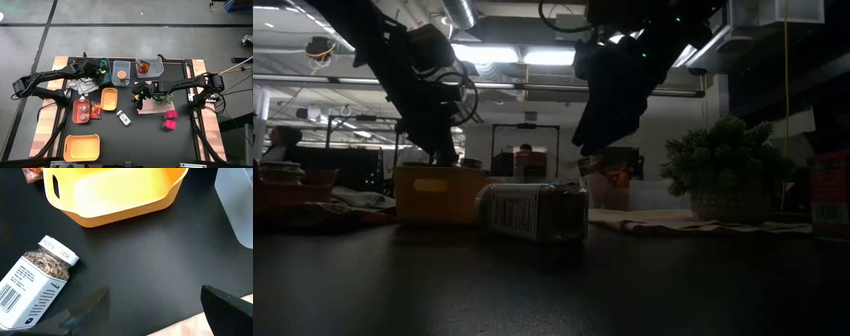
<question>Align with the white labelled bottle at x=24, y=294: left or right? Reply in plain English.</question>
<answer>With respect to the fingers, the white labelled bottle at x=24, y=294 is located on the left.</answer>
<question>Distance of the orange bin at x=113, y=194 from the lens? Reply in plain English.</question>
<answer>Measured from the camera, the orange bin at x=113, y=194 is 9.6 inches away.</answer>
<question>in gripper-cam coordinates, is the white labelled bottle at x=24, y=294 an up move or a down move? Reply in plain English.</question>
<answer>To be aimed dead at the white labelled bottle at x=24, y=294, I should move in my camera view down.</answer>
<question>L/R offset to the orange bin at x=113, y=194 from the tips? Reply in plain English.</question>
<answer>Lining my fingers up with the orange bin at x=113, y=194 takes a sideways move of 1.9 inches to the left.</answer>
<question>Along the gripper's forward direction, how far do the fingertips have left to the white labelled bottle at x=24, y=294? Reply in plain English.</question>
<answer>The gripper's remaining advance to be level with the white labelled bottle at x=24, y=294 is 2.2 inches.</answer>
